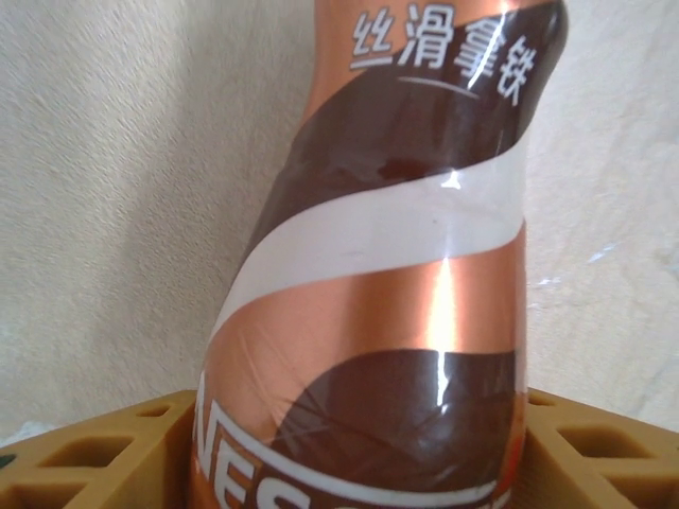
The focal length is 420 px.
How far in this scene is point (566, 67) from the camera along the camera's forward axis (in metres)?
0.102

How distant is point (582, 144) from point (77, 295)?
13.7 centimetres

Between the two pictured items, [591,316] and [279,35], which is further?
[591,316]

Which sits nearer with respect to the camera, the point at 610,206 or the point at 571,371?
the point at 610,206

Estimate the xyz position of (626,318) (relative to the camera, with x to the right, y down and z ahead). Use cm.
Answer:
(9.7, 2.2, 13.6)

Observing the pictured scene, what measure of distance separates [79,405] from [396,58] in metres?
0.120

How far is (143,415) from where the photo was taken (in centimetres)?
7.8

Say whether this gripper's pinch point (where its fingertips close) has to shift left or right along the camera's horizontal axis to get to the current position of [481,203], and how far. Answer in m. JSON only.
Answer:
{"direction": "right", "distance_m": 0.019}

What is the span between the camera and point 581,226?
120 mm

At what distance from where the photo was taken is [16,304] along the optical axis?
0.330 ft

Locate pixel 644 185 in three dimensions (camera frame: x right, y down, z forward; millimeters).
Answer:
(89, -19, 118)

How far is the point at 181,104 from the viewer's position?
9.0cm

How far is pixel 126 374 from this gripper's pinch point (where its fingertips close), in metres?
0.061

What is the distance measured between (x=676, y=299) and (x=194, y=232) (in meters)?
0.154

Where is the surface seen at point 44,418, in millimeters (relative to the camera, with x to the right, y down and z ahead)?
(-81, 46, 113)

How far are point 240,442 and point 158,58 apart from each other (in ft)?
0.254

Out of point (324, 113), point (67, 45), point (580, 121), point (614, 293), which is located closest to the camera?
point (324, 113)

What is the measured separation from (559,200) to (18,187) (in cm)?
13.6

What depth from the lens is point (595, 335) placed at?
0.449ft

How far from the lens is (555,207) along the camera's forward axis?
11.6 centimetres

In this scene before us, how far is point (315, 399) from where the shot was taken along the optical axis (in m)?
0.051

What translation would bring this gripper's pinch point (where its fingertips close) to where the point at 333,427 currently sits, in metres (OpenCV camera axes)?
(-0.001, -0.013, -0.044)

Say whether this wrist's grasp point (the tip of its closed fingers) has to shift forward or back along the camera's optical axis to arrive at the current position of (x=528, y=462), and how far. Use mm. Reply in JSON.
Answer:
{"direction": "back", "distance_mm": 28}

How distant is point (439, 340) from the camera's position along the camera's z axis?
0.172 feet

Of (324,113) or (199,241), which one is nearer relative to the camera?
(324,113)

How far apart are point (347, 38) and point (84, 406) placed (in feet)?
0.382

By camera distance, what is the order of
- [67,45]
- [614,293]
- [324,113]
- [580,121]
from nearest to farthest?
[324,113] → [67,45] → [580,121] → [614,293]
